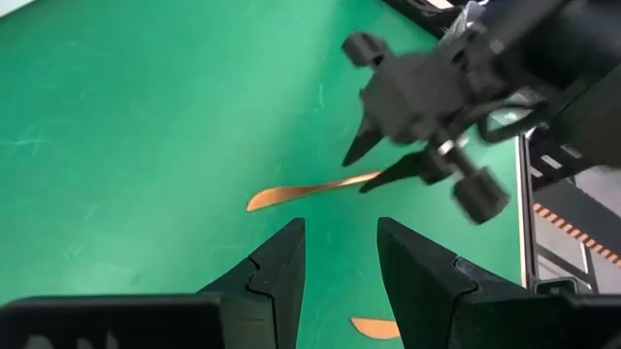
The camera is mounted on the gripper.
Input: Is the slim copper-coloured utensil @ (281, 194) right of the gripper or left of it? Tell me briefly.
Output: Looks like left.
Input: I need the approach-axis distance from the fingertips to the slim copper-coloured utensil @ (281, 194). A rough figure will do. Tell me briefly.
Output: Estimated 18 centimeters.
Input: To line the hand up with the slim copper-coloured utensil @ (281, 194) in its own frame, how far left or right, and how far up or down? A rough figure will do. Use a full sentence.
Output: Move the gripper 4 centimeters to the left and 6 centimeters down.
